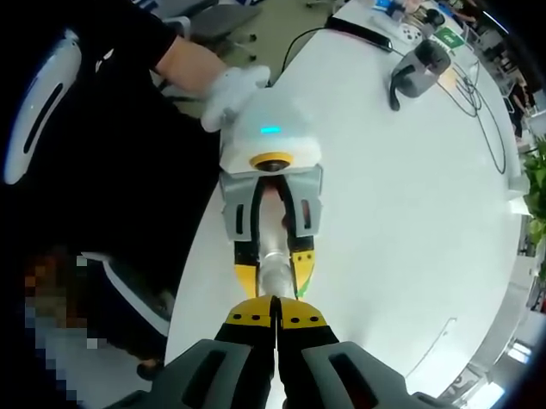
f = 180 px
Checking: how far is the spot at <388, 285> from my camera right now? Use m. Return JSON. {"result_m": 0.221}
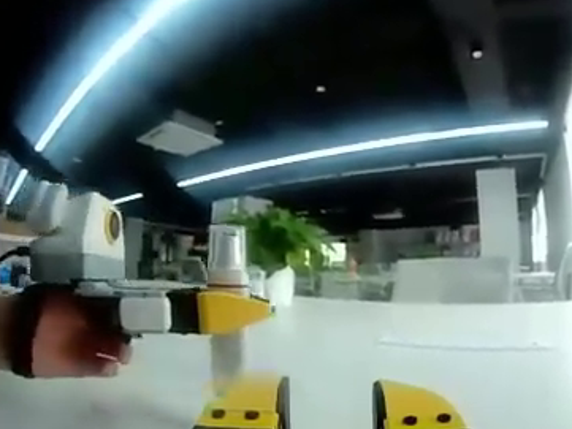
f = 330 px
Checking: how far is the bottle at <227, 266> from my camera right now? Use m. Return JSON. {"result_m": 0.232}
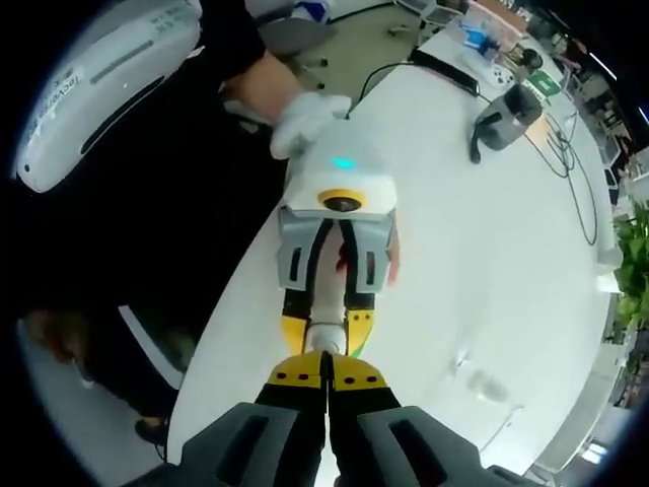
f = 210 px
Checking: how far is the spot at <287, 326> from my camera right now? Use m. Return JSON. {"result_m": 0.158}
